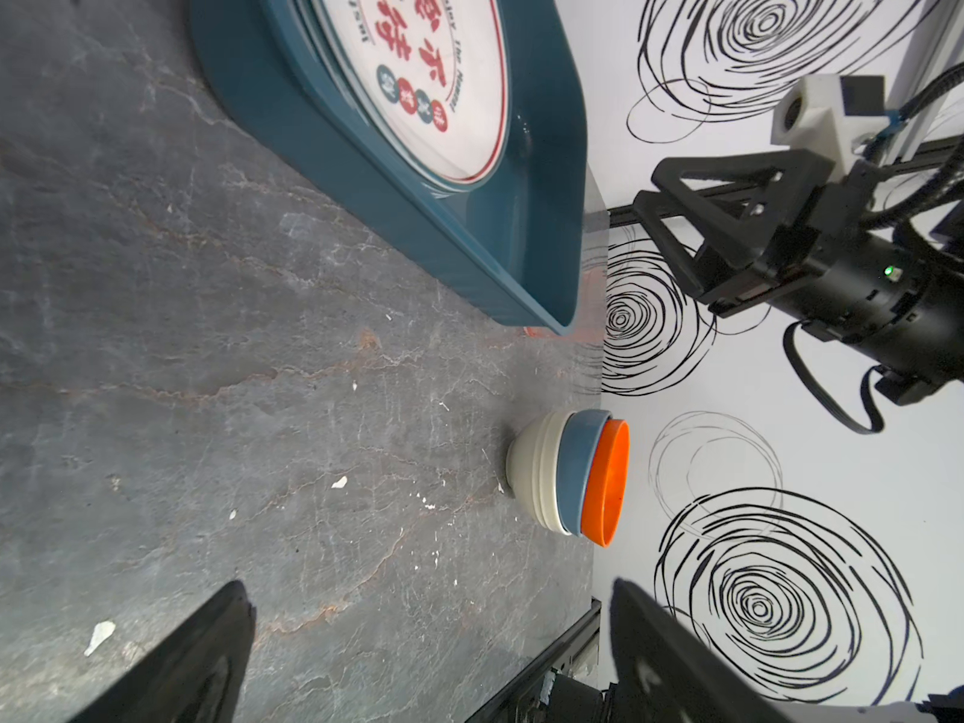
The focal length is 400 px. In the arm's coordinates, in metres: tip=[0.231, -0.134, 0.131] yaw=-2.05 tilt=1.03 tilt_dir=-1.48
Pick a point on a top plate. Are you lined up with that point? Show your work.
Top plate: at (418, 51)
Going straight down, the gripper lands at: (175, 504)
Gap right in the image ≈ 0.124 m
Gap up in the image ≈ 0.239 m
Image right, in the arm's axes = (cos(yaw), sin(yaw)) = (cos(-2.05), sin(-2.05)) = (-0.461, -0.887)
Image up, in the arm's axes = (-sin(yaw), cos(yaw)) = (0.887, -0.461)
Move = gap right × image right + gap up × image up = 0.124 × (-0.461, -0.887) + 0.239 × (0.887, -0.461) = (0.155, -0.220) m
New position = tip + move = (0.231, -0.134) + (0.155, -0.220) = (0.386, -0.354) m
Distance to move = √(0.155² + (-0.220)²) = 0.269 m
Lined up (within 0.02 m)? 0.269 ≥ 0.02, so no
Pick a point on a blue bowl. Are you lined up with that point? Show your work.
Blue bowl: at (587, 423)
Going straight down, the gripper lands at: (175, 504)
Gap right in the image ≈ 0.308 m
Gap up in the image ≈ 0.008 m
Image right, in the arm's axes = (cos(yaw), sin(yaw)) = (cos(-2.05), sin(-2.05)) = (-0.461, -0.887)
Image up, in the arm's axes = (-sin(yaw), cos(yaw)) = (0.887, -0.461)
Move = gap right × image right + gap up × image up = 0.308 × (-0.461, -0.887) + 0.008 × (0.887, -0.461) = (-0.135, -0.277) m
New position = tip + move = (0.231, -0.134) + (-0.135, -0.277) = (0.096, -0.411) m
Distance to move = √((-0.135)² + (-0.277)²) = 0.308 m
Lined up (within 0.02 m)? 0.308 ≥ 0.02, so no
